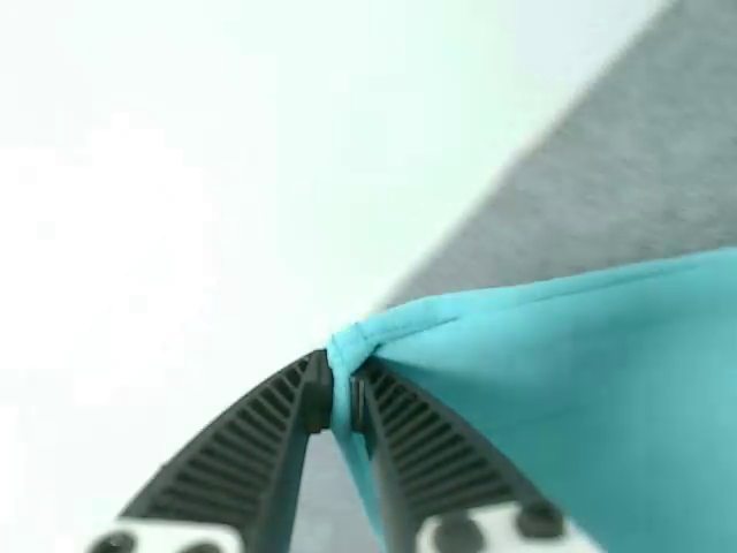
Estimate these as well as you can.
- I need the actual distance from the point at x=308, y=150 to the point at x=428, y=217, not the on-screen one. Reply in plain English.
- That's roughly 13.7 centimetres.
- Tell me how far into the scene the point at x=428, y=217 sits, measured from the camera. Reply in plain English.
- It's about 47.6 centimetres away.
- How far is the point at x=356, y=310 from where the picture was taken? Reply in plain English.
- Close to 48.1 centimetres.
- Would you say the point at x=308, y=150 sits under 30 centimetres away from the camera? True or false?
- false
- What is the depth value of the point at x=223, y=141? Reply in plain English.
- 35.9 centimetres or so.
